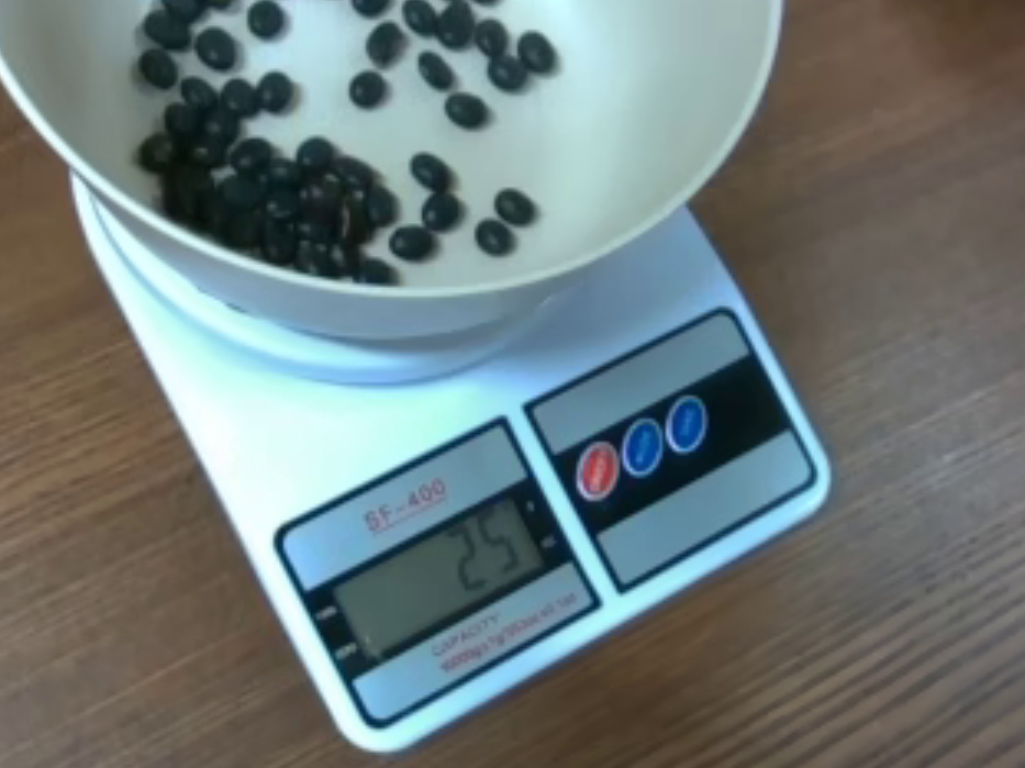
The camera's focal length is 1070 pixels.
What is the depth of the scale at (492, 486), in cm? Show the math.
Real span ≈ 14.9 cm
Edges: (213, 479), (694, 224)
Span in pixels = √((694 - 213)² + (479 - 224)²) = 544 px
Depth = focal length × real span / span in pixels = 1070 × 14.9 / 544 = 29.3 cm
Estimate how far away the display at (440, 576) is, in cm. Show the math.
Real span ≈ 5.2 cm
Edges: (349, 627), (529, 528)
Span in pixels = √((529 - 349)² + (627 - 528)²) = 205 px
Depth = focal length × real span / span in pixels = 1070 × 5.2 / 205 = 27.1 cm
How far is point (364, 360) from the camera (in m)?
0.260
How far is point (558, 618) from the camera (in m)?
0.275
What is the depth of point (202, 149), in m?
0.260
